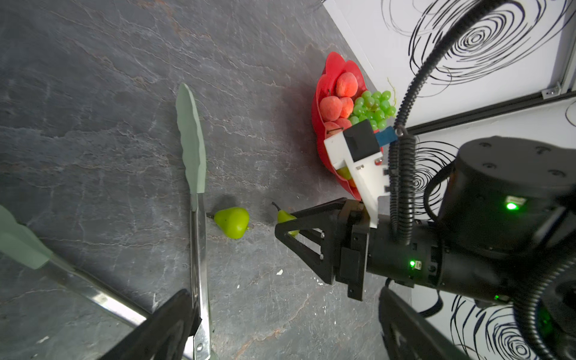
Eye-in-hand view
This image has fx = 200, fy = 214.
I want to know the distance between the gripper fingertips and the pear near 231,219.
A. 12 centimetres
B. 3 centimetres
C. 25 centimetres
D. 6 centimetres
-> A.
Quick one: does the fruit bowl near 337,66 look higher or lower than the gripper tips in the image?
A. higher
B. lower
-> A.
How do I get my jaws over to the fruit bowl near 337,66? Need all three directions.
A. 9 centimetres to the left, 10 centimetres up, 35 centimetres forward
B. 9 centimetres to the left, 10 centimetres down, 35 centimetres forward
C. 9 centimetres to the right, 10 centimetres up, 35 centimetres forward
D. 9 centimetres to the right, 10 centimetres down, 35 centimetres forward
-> C.
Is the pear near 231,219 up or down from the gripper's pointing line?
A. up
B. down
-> B.
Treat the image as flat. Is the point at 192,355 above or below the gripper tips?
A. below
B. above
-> A.
